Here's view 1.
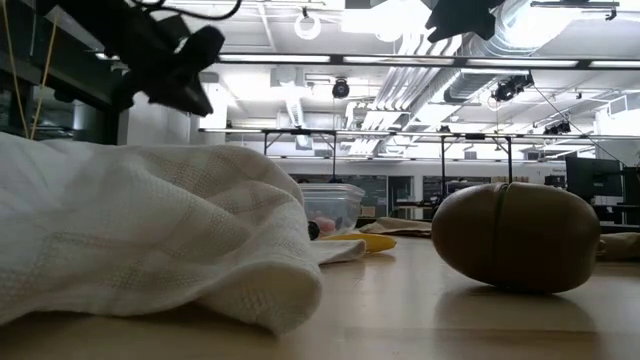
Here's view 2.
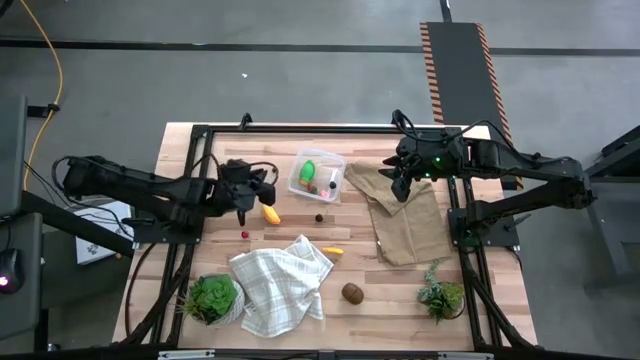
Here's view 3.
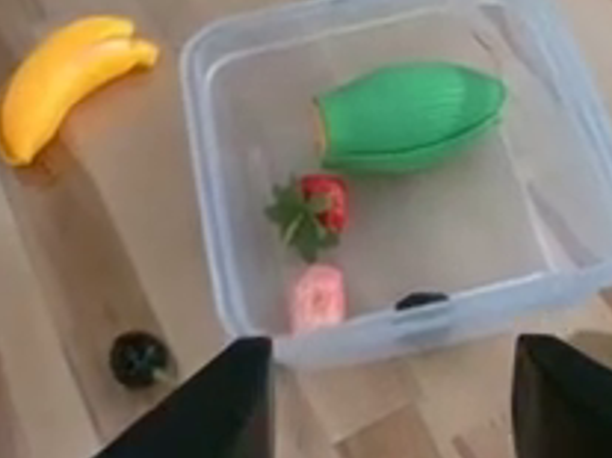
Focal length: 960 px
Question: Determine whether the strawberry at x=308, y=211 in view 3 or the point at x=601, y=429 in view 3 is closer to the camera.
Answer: point at x=601, y=429 in view 3

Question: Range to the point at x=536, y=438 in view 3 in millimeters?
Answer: 96

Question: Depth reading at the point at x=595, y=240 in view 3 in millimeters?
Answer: 434

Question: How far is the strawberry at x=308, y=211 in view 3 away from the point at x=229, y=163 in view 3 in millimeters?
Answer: 70

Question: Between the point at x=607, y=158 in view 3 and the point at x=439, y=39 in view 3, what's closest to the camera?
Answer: point at x=607, y=158 in view 3

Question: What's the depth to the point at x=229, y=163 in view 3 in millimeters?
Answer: 477

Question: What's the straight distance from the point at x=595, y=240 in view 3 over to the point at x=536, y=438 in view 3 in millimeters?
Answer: 356

